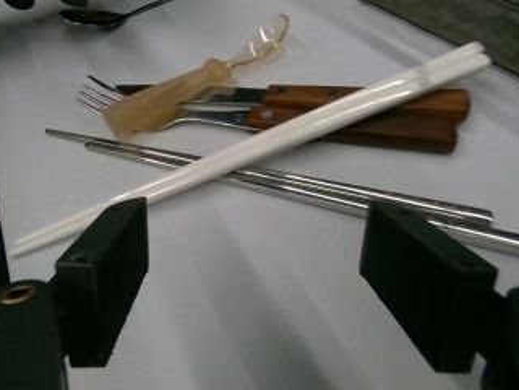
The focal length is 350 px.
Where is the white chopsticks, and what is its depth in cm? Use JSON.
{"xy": [299, 129], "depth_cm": 16.5}
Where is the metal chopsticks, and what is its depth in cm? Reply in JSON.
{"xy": [299, 186], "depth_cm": 16.5}
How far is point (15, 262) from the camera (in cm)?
17.5
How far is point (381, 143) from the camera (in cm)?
16.6
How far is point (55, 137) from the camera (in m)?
0.223
